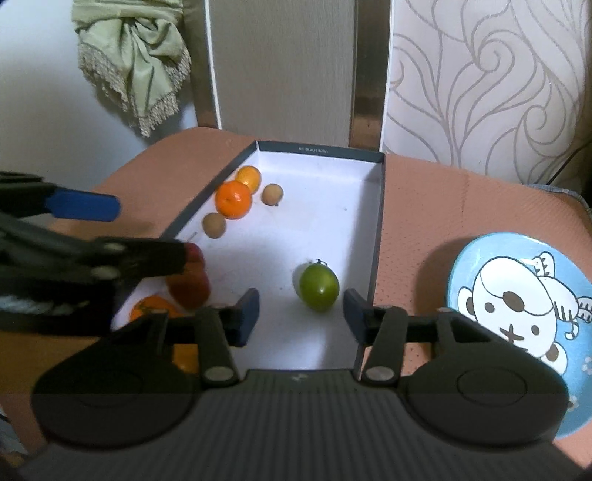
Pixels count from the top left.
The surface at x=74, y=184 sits 0.454 m from the camera.
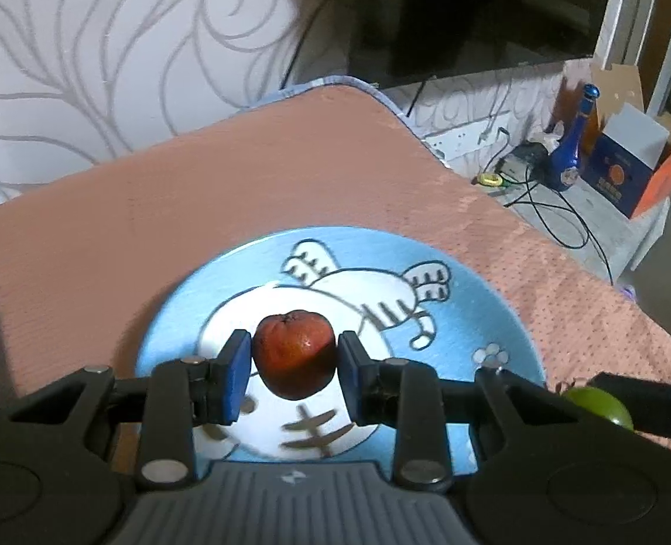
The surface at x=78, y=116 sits 0.400 m from the camera.
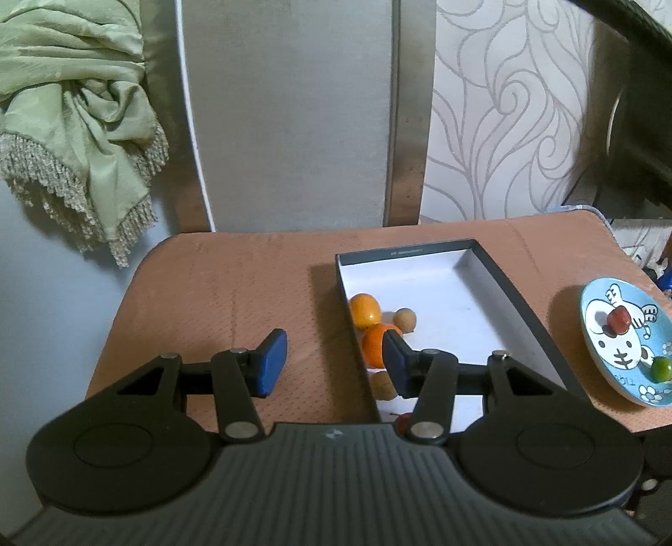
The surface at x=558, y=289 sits 0.340 m from the camera.
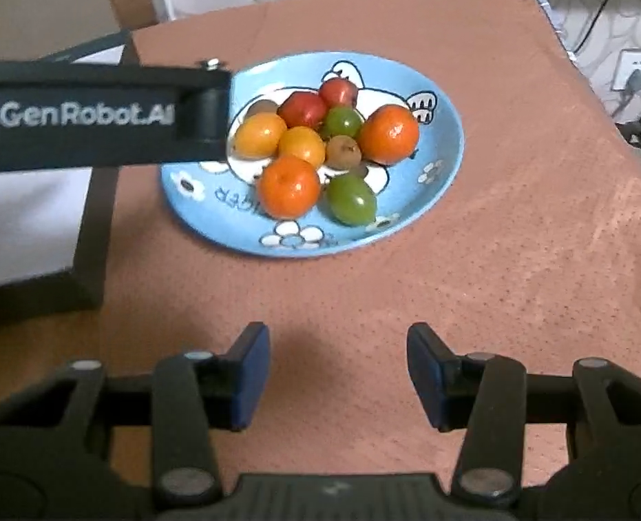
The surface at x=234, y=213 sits 0.331 m from the camera.
